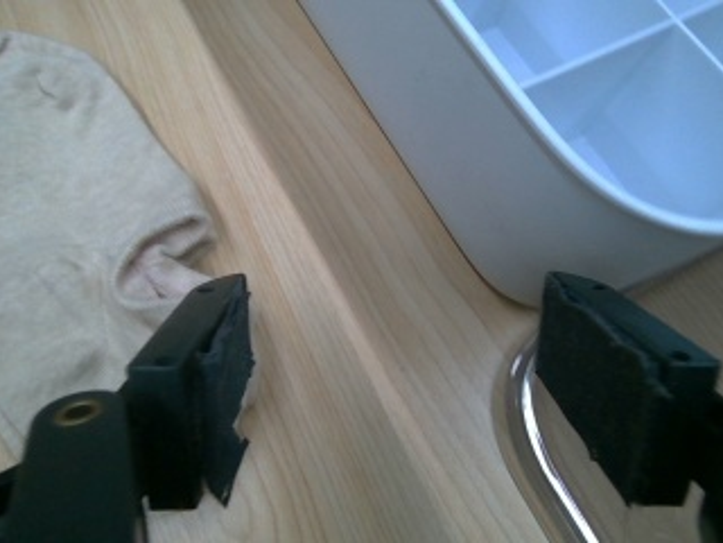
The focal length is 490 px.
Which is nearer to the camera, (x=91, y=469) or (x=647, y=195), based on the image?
(x=91, y=469)

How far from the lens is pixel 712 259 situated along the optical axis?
0.600ft

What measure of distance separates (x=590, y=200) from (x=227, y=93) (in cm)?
14.8

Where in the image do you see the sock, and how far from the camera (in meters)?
(32,216), 0.171 meters

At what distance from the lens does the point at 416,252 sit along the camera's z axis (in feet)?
0.582

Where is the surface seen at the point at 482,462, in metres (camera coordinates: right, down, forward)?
(0.038, 0.060, 0.155)

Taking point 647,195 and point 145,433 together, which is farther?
point 647,195

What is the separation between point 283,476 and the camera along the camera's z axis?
0.149 metres

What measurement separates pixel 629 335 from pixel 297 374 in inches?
4.23

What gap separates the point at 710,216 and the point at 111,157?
0.207 m

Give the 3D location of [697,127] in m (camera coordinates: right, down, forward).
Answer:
(0.104, -0.044, 0.153)

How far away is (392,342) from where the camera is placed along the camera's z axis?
16.6cm

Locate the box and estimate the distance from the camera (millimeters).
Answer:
(599, 136), 187 millimeters

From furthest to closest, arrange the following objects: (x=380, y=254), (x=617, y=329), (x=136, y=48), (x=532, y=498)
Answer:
(x=136, y=48) > (x=380, y=254) > (x=532, y=498) > (x=617, y=329)

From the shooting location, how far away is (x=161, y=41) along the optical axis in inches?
7.91

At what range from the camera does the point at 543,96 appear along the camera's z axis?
0.141 metres

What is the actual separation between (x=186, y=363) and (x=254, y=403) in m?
0.093

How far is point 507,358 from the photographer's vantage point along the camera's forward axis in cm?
16.7

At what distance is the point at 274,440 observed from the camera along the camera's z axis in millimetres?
152
